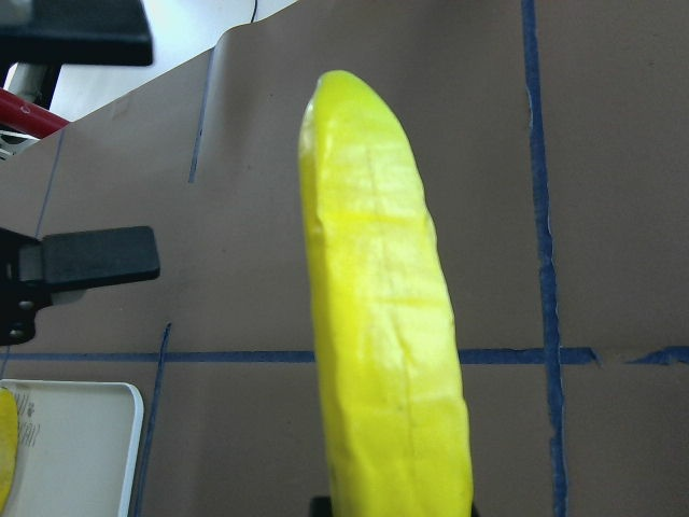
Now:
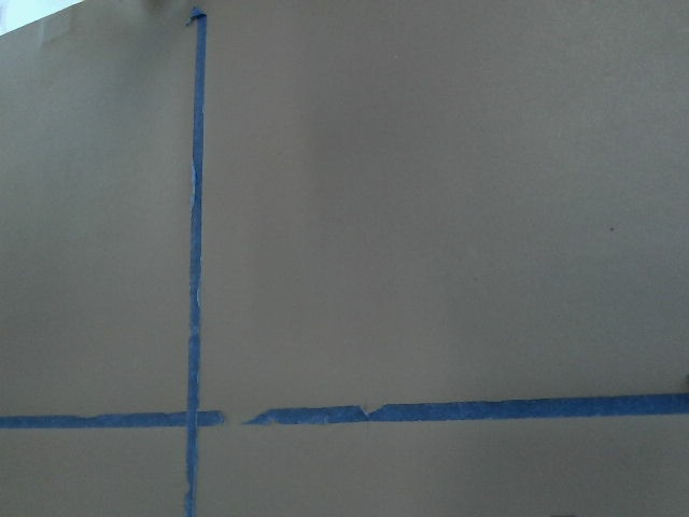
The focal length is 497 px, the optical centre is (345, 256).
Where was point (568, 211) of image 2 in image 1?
out of view
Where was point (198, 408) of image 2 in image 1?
[560, 344]
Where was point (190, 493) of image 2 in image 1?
[556, 438]
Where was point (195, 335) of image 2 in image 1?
[547, 265]
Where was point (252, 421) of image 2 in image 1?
[642, 360]
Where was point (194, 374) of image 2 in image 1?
[550, 307]
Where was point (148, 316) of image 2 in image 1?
[481, 248]
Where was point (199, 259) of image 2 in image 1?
[546, 185]
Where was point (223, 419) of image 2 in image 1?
[595, 357]
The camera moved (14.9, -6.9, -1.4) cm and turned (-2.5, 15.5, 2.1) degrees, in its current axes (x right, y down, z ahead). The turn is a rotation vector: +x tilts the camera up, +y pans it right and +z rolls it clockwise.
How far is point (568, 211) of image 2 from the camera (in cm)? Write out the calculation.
In image 1: out of view, so can't triangulate
Depth: about 28.6 cm
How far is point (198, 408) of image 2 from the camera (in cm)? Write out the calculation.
In image 1: (560, 344)
Lens distortion: small
With the camera's turn undone = (560, 344) rotated by (2.5, -15.5, -2.1) degrees = (415, 311)
Parallax in x = 415 - 198 = 217 px
Pixels from centre = 415 - 345 = 70 px
Depth = (focal length * move right - pixels from centre * move ahead) / parallax = (497 * 14.9 - 70 * (-1.4)) / 217 = (7405.3 - (-98)) / 217 = 7503.3 / 217 = 34.6 cm
